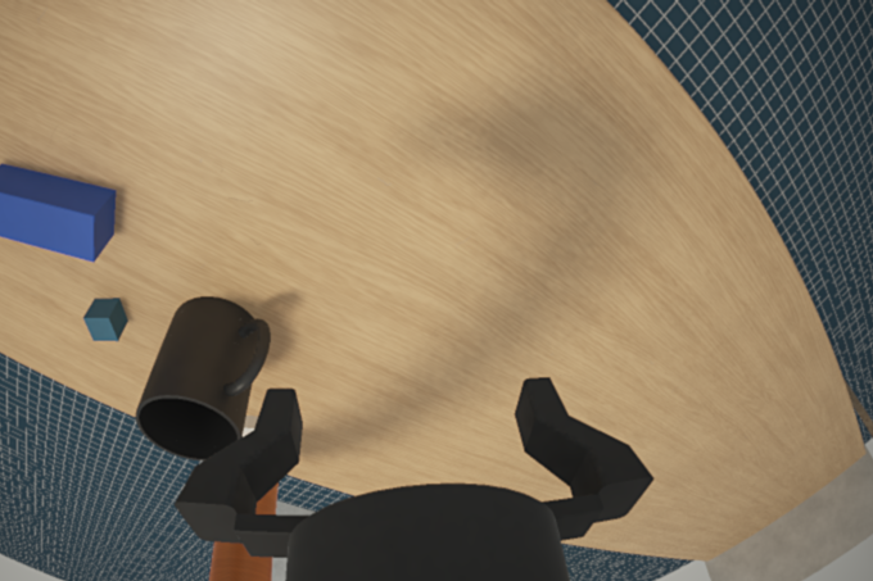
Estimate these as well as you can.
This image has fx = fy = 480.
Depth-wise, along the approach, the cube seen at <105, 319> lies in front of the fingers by 8 inches.
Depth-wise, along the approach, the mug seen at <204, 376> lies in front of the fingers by 5 inches.
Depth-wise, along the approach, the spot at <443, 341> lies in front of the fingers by 9 inches.
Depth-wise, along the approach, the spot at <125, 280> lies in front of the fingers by 9 inches.
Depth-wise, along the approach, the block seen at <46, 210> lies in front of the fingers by 7 inches.
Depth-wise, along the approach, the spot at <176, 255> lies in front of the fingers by 9 inches.
